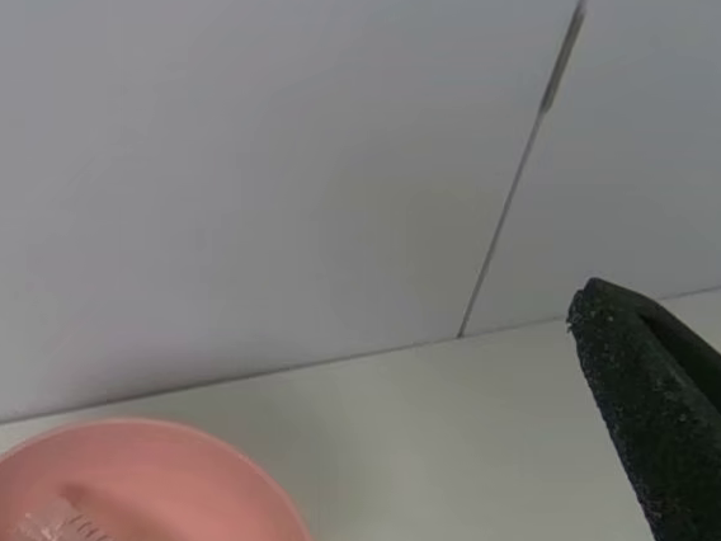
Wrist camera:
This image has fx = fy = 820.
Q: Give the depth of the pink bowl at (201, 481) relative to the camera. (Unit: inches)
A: 13.2 inches.
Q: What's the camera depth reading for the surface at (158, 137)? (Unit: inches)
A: 12.4 inches.
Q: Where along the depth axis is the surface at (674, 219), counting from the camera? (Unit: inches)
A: 19.2 inches.
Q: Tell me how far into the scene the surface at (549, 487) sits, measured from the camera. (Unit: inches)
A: 17.2 inches.
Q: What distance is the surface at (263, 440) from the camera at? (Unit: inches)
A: 16.7 inches.
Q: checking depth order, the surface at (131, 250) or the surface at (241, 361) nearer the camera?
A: The surface at (131, 250).
